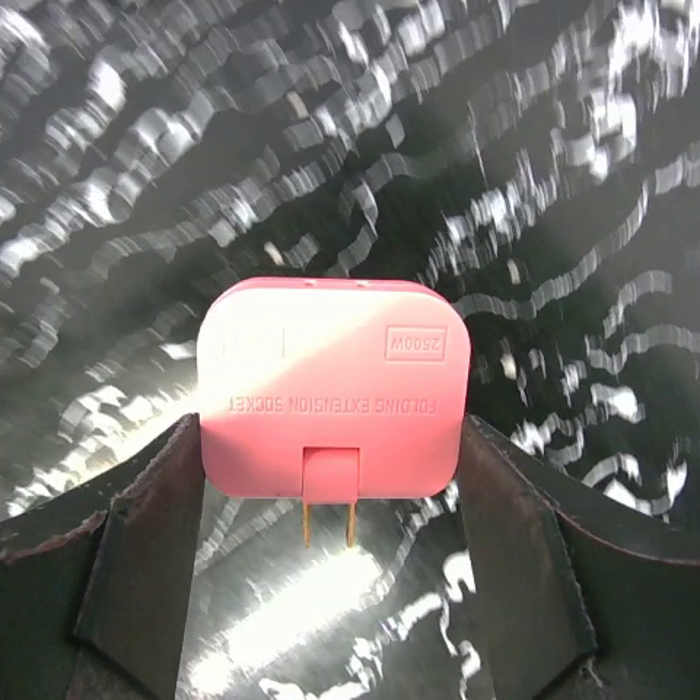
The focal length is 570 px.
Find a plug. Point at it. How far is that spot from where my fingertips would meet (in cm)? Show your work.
Where the fingertips would meet: at (332, 430), depth ≈ 14.9 cm
Plug: at (331, 394), depth ≈ 13.4 cm
Ahead = object depth − fingertip depth = 13.4 − 14.9 = -1.5 cm
Right of the fingertips ≈ 0.0 cm
Down from the fingertips ≈ -1.0 cm
Total distance = √(ahead² + right² + down²) = √((-1.5)² + 0.0² + (-1.0)²) = 1.8 cm
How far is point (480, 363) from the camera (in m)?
0.285
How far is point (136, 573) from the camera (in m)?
0.093
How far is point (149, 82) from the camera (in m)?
0.347
